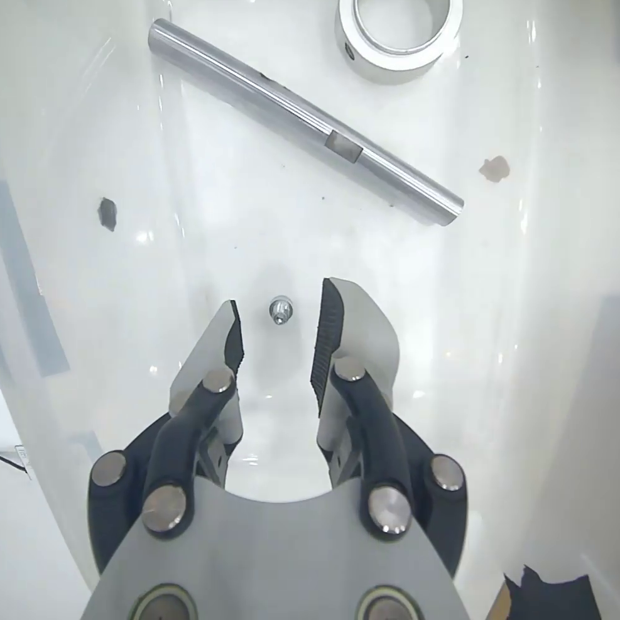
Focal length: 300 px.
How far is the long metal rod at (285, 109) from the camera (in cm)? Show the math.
Physical size ≈ 17.4 cm
Endpoints: (150, 29), (459, 213)
Apparent size = √((459 - 150)² + (213 - 29)²) = 360 px
Depth = focal length × physical size / apparent size = 300 × 17.4 / 360 = 14.5 cm
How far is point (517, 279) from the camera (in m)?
0.164
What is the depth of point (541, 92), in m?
0.139
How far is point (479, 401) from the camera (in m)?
0.185
